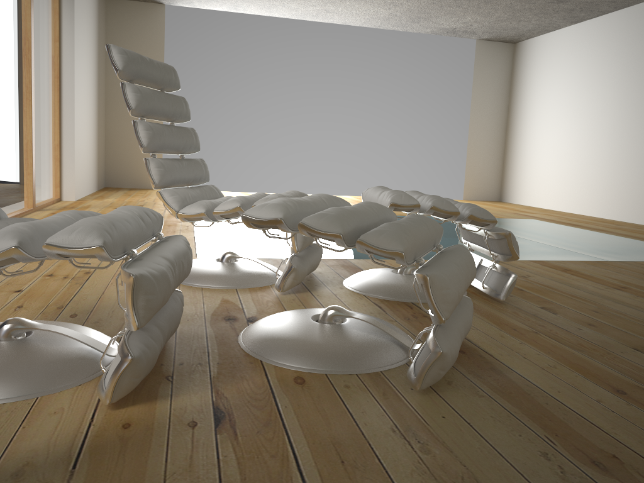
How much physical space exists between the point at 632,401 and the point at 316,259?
145 centimetres

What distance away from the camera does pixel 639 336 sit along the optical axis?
6.32 ft

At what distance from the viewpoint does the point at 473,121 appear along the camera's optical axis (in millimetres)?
8638

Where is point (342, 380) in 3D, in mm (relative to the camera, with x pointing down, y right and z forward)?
(394, 52, 1414)

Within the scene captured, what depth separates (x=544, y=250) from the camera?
382 centimetres

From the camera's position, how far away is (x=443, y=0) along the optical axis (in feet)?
21.4

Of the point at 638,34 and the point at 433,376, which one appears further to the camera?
the point at 638,34

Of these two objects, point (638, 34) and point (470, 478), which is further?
point (638, 34)

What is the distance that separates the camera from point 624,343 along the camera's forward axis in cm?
184

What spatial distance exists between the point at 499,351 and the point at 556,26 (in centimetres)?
698

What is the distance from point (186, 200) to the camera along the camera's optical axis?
2351 mm

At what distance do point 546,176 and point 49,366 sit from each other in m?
7.58

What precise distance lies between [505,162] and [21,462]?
866 centimetres

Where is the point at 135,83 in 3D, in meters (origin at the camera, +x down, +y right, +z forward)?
(-0.62, -0.82, 2.45)

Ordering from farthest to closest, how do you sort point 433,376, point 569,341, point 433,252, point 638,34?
1. point 638,34
2. point 433,252
3. point 569,341
4. point 433,376

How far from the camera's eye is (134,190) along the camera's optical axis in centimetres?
725

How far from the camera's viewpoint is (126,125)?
7.46 meters

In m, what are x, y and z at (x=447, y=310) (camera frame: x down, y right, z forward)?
(0.20, 0.29, 1.31)

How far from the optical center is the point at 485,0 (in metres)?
6.46

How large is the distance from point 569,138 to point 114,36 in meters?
6.12

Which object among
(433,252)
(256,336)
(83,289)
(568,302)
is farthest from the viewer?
(433,252)

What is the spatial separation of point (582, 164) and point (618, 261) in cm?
396

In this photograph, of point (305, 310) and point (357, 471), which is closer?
point (357, 471)
